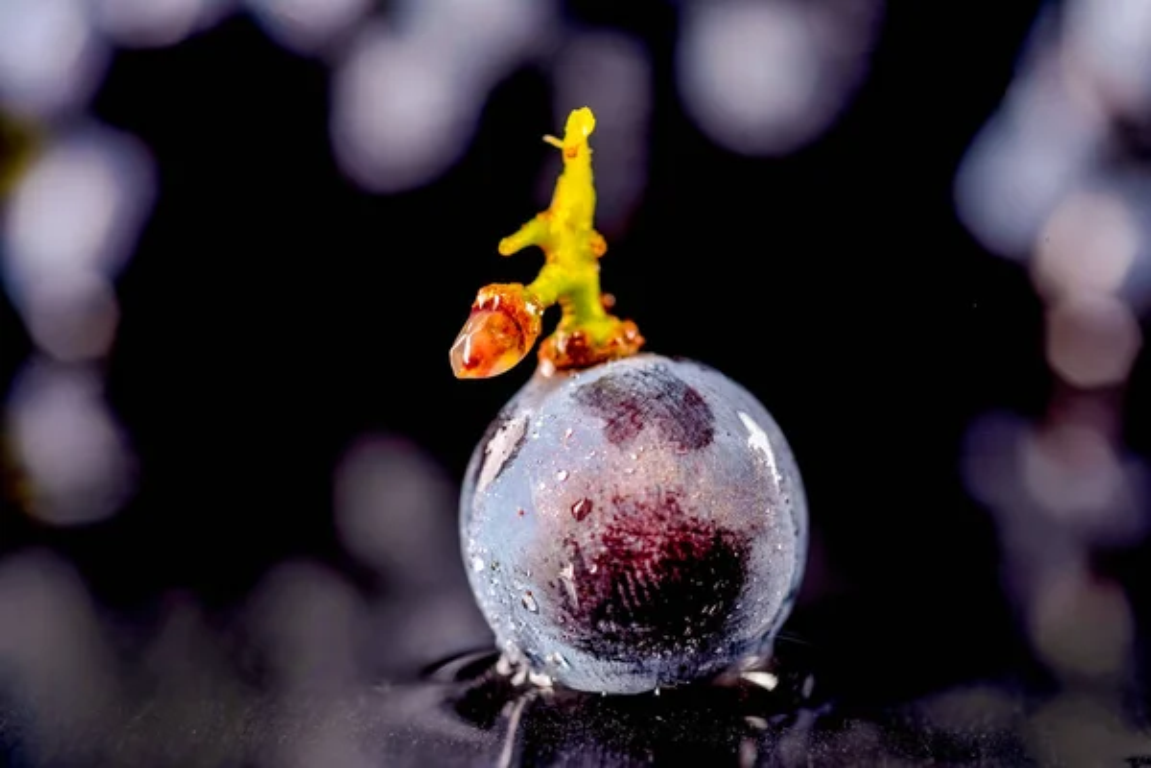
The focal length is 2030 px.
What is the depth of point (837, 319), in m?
0.128
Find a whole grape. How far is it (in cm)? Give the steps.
Position in the image: (634, 523)
Opposite edges: (465, 546), (802, 504)
Size in the image = √((802 - 465)² + (546 - 504)²) = 340 px
True size ≈ 1.6 cm
Distance from the camera = focal length × true size / size in the image = 2030 × 1.6 / 340 = 9.6 cm
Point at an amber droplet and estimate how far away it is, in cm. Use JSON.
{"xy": [495, 333], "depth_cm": 9.4}
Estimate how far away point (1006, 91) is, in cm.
12.4
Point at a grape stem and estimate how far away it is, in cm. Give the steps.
Position in the image: (553, 283)
Opposite edges: (507, 369), (593, 116)
Size in the image = √((593 - 507)² + (369 - 116)²) = 267 px
True size ≈ 1.3 cm
Distance from the camera = focal length × true size / size in the image = 2030 × 1.3 / 267 = 9.9 cm
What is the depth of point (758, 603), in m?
0.096
